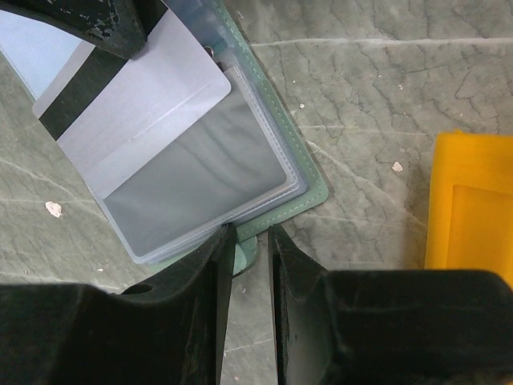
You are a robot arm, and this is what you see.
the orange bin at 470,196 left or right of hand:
right
